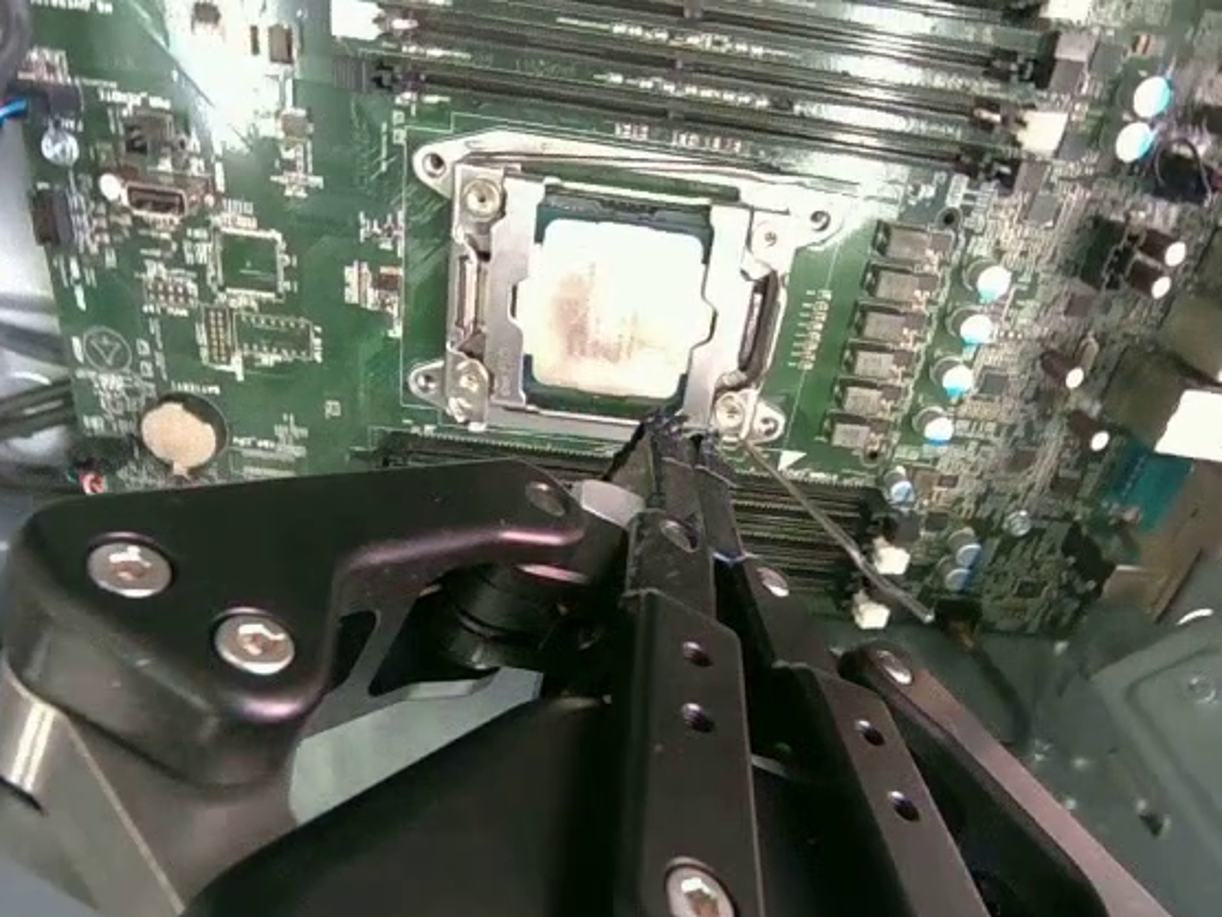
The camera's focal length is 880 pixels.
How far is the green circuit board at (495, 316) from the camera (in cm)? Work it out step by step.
Actual size ≈ 28.7 cm
Endpoints: (62, 316), (1163, 316)
Size in pixels = 1163 - 62 = 1101 px
Distance from the camera = focal length · actual size / size in pixels = 880 · 28.7 / 1101 = 22.9 cm
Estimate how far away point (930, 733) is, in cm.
10.6
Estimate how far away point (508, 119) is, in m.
0.199
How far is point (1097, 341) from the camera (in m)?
0.227
